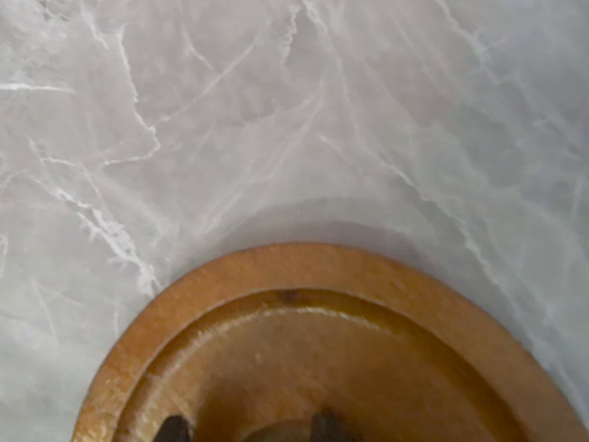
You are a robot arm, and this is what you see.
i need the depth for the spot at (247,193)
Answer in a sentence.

It's 11.7 centimeters away.

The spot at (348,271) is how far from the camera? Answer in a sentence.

The spot at (348,271) sits about 9.9 centimeters away.

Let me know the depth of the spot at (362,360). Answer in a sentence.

The spot at (362,360) sits about 9.8 centimeters away.

